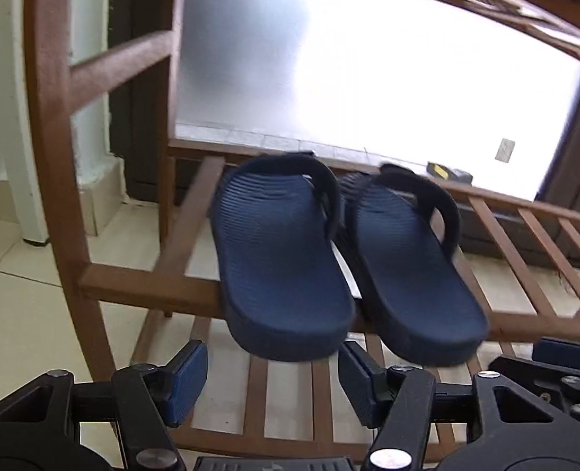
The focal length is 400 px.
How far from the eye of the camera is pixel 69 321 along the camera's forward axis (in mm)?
478

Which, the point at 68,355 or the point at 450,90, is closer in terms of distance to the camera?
the point at 68,355

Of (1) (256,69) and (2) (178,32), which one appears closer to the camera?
(2) (178,32)

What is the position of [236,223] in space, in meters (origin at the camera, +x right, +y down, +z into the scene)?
(-0.034, -0.008, 0.249)

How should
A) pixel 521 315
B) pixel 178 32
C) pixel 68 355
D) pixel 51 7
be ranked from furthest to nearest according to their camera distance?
pixel 68 355 → pixel 178 32 → pixel 521 315 → pixel 51 7

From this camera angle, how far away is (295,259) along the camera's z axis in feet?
0.756

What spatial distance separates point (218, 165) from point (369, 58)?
1.213 feet

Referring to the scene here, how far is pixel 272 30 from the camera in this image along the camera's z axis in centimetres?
57.6

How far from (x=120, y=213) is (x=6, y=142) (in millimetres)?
268

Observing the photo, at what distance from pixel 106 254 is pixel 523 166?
779mm

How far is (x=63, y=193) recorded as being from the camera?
0.181 meters

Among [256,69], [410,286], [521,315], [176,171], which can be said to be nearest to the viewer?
[410,286]

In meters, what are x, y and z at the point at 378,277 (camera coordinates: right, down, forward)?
(0.051, 0.024, 0.226)

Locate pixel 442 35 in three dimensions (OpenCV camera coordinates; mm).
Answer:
(249, -326, 558)

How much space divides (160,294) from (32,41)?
151 millimetres

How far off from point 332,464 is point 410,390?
36mm

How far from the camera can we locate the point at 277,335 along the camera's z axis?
18.4 centimetres

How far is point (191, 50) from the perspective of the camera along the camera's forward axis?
60.1 cm

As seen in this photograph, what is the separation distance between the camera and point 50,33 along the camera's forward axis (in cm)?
13.3

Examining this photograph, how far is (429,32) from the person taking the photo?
557mm

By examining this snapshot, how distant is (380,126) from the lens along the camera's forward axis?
663 millimetres

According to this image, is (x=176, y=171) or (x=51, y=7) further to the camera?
(x=176, y=171)

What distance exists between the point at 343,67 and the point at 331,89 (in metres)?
0.044
